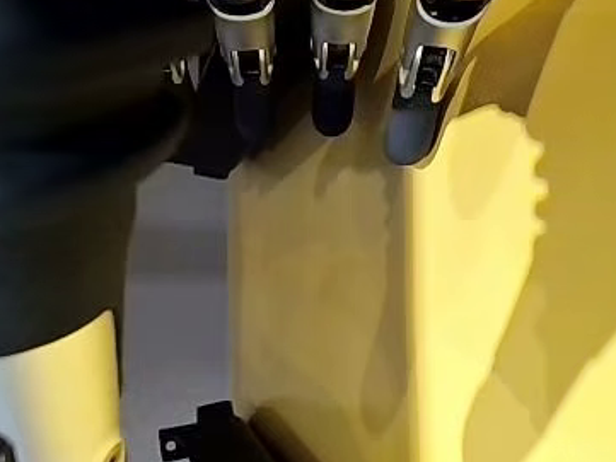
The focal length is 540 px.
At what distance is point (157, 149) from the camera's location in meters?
0.062

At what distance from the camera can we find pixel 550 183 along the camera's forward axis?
0.122 m

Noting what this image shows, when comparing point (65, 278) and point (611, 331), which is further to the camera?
point (611, 331)

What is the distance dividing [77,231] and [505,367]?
110mm

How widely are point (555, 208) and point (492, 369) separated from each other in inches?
1.74

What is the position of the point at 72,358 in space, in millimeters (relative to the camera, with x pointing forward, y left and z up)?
(69, 30, -16)

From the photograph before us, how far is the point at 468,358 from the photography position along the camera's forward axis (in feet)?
0.476

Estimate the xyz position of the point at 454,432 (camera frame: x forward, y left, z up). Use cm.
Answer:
(15.0, -4.1, -5.6)

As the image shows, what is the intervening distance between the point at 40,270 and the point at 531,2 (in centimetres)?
12.2

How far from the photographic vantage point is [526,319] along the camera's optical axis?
0.128m

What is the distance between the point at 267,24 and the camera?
142 mm

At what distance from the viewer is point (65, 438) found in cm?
7.5

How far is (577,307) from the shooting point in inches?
4.54

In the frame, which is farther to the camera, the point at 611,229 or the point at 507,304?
the point at 507,304

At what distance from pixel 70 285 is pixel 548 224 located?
0.101 meters

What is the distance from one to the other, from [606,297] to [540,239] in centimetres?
2.0

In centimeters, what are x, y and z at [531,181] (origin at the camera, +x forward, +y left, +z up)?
(12.6, -5.3, 1.2)

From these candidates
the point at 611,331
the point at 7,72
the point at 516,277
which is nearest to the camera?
the point at 7,72

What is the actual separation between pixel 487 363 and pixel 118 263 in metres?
0.103

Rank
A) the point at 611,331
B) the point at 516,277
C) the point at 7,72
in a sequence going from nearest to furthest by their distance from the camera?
the point at 7,72, the point at 611,331, the point at 516,277

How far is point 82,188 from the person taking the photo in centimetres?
5.6

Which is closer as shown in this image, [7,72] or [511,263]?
[7,72]

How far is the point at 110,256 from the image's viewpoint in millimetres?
66
